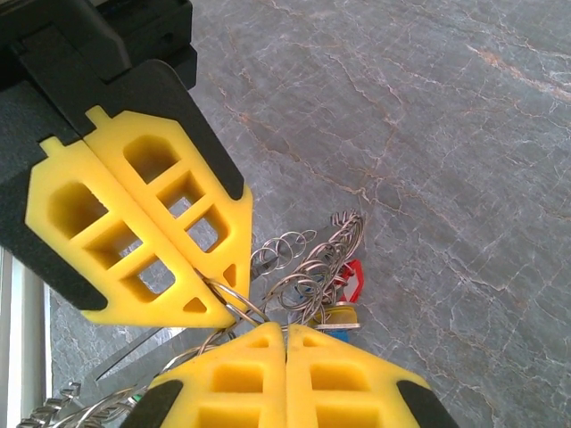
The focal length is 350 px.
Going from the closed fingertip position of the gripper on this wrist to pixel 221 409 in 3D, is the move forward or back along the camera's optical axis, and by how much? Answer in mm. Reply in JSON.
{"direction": "back", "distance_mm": 35}

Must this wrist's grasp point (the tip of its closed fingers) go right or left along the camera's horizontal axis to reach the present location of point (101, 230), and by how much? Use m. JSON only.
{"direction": "left", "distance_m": 0.044}

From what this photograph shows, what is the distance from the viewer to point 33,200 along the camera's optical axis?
75 millimetres

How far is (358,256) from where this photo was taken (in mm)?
229

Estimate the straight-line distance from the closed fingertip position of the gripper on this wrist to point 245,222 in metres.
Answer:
0.035

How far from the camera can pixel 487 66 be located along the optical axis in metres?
0.282

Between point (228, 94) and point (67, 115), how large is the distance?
0.850ft

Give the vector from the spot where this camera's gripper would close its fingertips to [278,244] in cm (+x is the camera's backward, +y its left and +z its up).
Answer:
(-14.8, 0.7, 1.2)

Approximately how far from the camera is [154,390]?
0.061 metres

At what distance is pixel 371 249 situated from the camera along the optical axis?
229 mm

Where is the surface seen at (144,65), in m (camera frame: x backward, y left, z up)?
(-0.082, 0.034, 0.035)

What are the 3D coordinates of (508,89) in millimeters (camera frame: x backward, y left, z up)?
(-267, -170, 94)

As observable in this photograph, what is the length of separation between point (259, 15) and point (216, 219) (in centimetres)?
34.0

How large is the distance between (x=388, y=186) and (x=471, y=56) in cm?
14.5

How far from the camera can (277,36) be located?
1.137 ft

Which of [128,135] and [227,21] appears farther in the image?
[227,21]

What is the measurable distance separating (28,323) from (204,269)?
23.8 centimetres

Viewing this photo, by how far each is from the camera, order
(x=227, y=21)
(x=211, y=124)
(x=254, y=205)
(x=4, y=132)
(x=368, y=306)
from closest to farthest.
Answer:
1. (x=4, y=132)
2. (x=368, y=306)
3. (x=254, y=205)
4. (x=211, y=124)
5. (x=227, y=21)

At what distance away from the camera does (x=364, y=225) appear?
0.238m

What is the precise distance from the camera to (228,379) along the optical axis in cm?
7.2

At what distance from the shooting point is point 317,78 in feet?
1.016

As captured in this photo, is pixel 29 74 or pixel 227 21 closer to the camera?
pixel 29 74

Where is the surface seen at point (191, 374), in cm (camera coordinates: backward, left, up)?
(-6.6, 1.9, -3.1)

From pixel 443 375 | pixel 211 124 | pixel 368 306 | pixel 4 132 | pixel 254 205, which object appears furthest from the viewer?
pixel 211 124

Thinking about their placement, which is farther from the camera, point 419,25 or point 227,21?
point 227,21

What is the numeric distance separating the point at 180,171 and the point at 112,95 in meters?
0.023

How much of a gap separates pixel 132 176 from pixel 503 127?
0.865 feet
